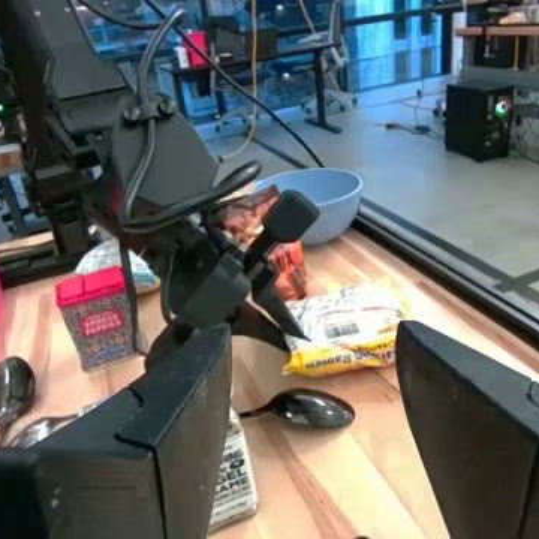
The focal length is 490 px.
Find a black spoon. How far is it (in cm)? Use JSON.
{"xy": [303, 407], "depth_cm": 36.9}
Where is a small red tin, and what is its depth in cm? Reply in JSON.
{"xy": [101, 318], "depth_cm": 45.2}
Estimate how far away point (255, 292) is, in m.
0.39
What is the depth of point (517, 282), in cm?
208.7
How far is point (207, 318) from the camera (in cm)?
33.3
